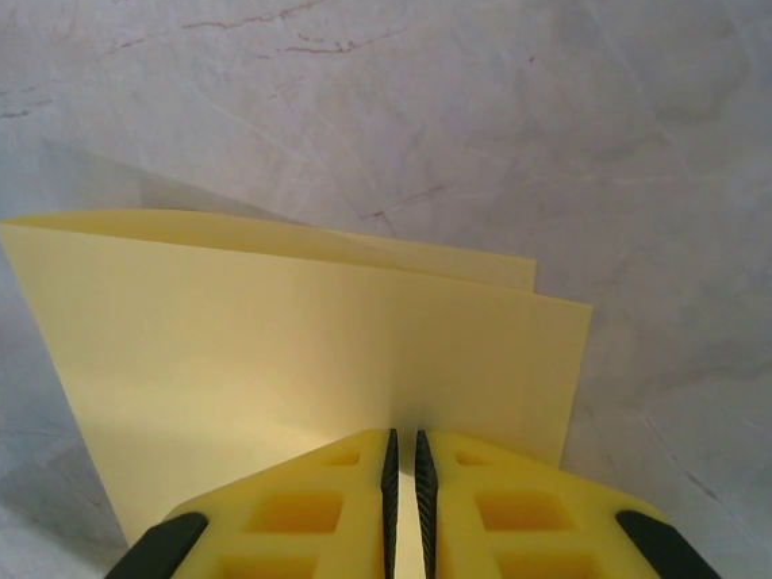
The paper at (222, 345) is at a depth of 4 inches.
